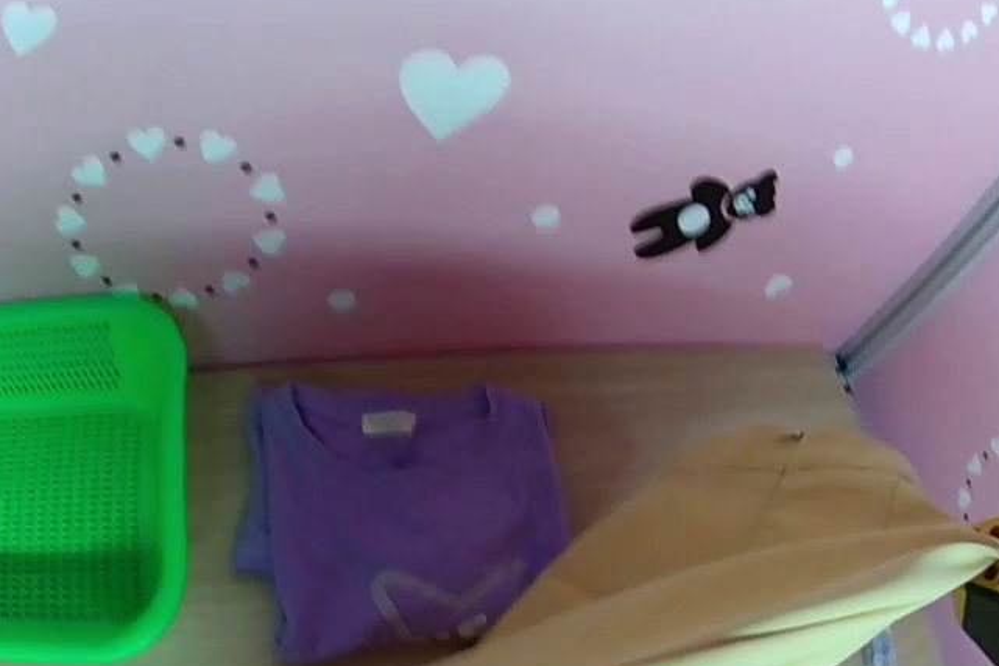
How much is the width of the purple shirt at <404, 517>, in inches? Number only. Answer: 10.0
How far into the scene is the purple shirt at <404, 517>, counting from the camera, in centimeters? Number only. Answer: 48.5
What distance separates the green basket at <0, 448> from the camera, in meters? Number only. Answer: 0.448
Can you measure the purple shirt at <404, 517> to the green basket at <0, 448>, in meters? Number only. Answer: 0.346
